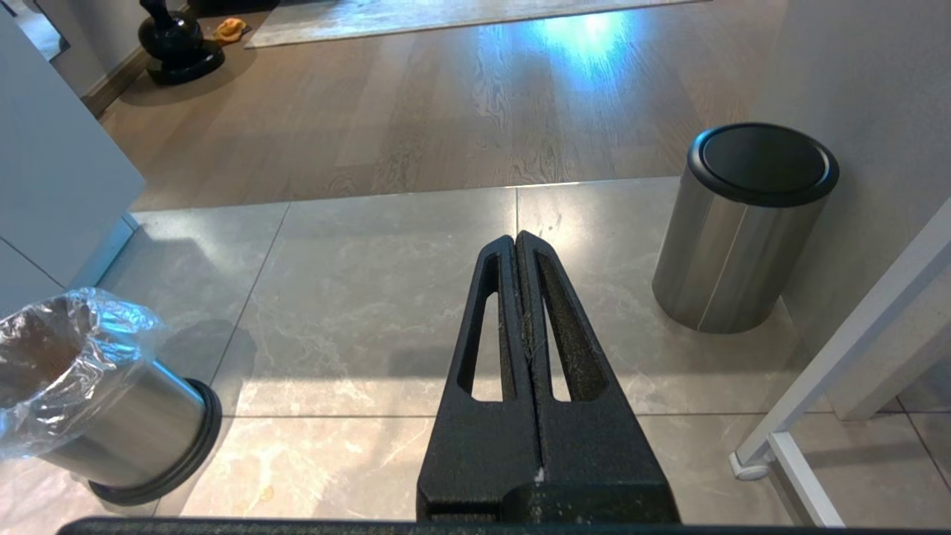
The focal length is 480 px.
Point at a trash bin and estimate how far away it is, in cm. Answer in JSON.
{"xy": [761, 175], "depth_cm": 68.8}
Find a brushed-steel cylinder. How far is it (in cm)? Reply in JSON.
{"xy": [137, 441], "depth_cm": 71.3}
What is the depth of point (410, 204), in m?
1.171
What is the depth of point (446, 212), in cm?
113.4
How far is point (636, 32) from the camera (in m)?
1.617
